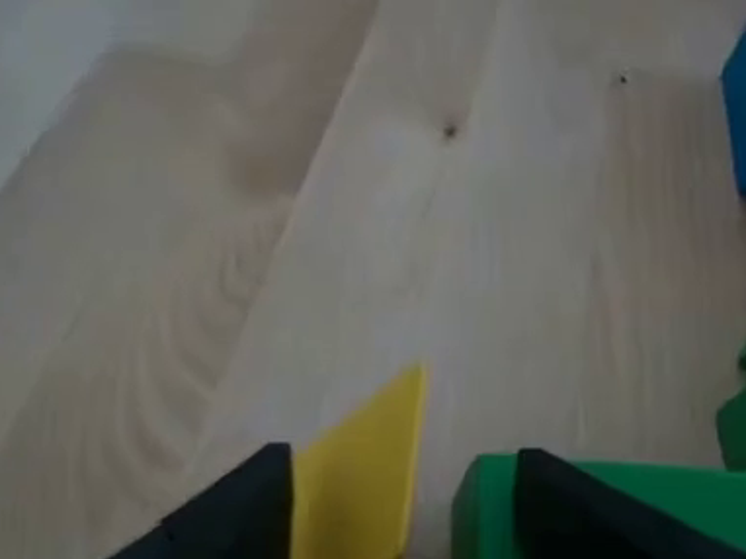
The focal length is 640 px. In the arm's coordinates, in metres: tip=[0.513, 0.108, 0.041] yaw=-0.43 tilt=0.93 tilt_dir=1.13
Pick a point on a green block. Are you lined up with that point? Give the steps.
Green block: pixel (727, 513)
Going straight down, the gripper lands at: (390, 528)
Offset right in the picture ≈ 0.057 m
Offset up in the picture ≈ -0.006 m, after correcting for the viewing angle (in raw pixels, the point is above the landing spot)
Picture right, in the arm's axes = (cos(yaw), sin(yaw)) = (cos(-0.43), sin(-0.43)) = (0.909, -0.417)
Picture up, in the arm's axes = (-sin(yaw), cos(yaw)) = (0.417, 0.909)
Move = offset right × picture right + offset up × picture up = 0.057 × (0.909, -0.417) + (-0.006) × (0.417, 0.909) = (0.049, -0.029) m
New position = tip + move = (0.513, 0.108) + (0.049, -0.029) = (0.562, 0.079) m
Distance to move = √(0.049² + (-0.029)²) = 0.057 m
Lined up (within 0.02 m)? 0.057 ≥ 0.02, so no
